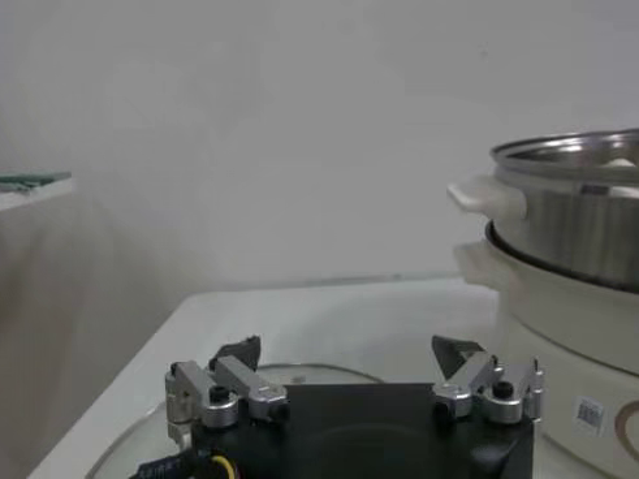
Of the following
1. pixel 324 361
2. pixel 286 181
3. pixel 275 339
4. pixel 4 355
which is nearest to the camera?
pixel 324 361

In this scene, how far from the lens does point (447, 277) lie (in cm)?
66.6

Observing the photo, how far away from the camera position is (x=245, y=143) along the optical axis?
2.119ft

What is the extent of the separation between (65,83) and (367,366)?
59.8 centimetres

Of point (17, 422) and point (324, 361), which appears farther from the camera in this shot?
point (17, 422)

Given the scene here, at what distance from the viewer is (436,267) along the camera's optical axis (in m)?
0.673

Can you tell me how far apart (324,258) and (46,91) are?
494mm

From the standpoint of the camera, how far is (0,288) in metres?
0.757

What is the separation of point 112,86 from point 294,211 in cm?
32.8

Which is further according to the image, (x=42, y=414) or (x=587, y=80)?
(x=42, y=414)

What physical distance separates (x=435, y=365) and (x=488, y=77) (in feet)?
1.310

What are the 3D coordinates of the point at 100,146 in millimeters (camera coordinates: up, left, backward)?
(144, 339, -667)

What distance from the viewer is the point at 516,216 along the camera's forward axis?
0.967 feet

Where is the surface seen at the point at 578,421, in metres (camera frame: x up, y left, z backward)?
(-0.120, -0.172, -0.276)

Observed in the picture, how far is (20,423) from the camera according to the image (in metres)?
0.840

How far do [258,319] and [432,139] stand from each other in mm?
357

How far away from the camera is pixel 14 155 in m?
0.684

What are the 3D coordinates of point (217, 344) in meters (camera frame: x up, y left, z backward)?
(-0.131, 0.127, -0.535)

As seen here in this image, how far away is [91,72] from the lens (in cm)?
63.5

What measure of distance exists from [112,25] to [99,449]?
0.555 meters

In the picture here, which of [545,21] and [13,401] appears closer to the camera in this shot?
[545,21]

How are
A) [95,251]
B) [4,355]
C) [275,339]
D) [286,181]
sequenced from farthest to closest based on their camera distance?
[4,355] > [95,251] > [286,181] > [275,339]

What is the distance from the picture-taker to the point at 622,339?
24.5 cm
